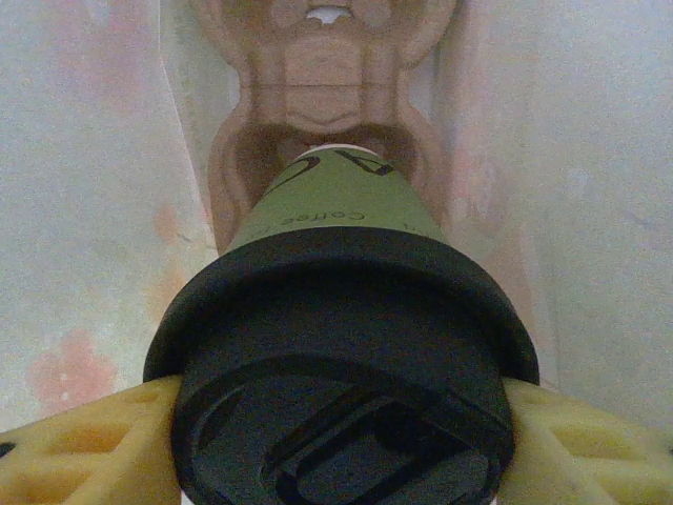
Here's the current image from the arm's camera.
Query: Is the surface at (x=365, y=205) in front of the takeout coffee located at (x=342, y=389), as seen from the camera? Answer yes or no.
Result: no
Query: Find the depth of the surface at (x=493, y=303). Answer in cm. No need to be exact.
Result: roughly 8 centimetres
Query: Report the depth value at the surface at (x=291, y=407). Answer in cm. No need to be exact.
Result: roughly 7 centimetres
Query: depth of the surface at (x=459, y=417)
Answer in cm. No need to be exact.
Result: roughly 7 centimetres
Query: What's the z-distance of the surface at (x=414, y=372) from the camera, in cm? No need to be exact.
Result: roughly 6 centimetres
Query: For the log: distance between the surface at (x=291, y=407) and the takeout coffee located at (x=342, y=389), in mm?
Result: roughly 10 millimetres
